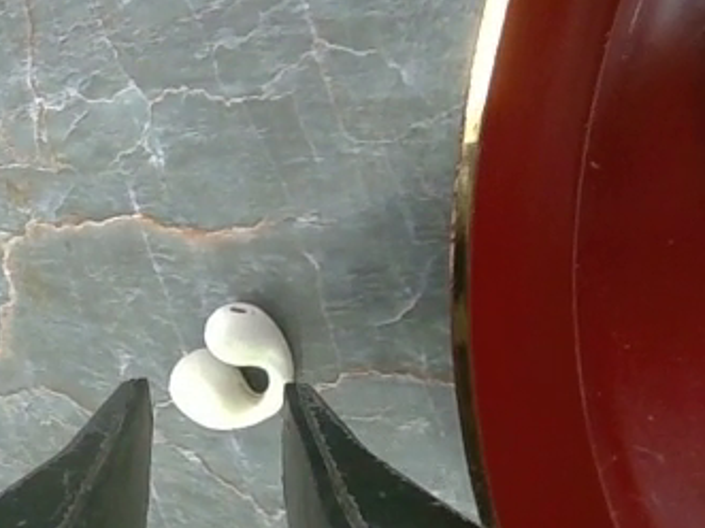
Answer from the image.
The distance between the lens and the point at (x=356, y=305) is 0.16 m.
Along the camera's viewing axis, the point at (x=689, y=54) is 0.12 m out.
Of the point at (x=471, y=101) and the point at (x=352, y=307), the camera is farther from the point at (x=352, y=307).
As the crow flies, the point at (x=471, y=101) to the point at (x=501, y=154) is 0.01 m.
